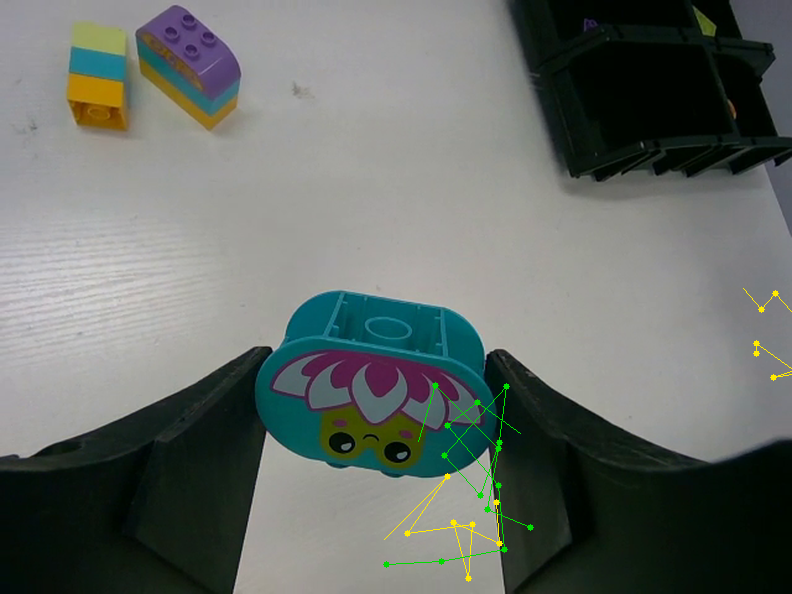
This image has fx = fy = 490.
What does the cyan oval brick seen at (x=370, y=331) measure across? About 0.056 metres.
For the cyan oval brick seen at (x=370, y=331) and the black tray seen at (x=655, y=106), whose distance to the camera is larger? The black tray.
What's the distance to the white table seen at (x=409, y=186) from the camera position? About 0.422 metres.
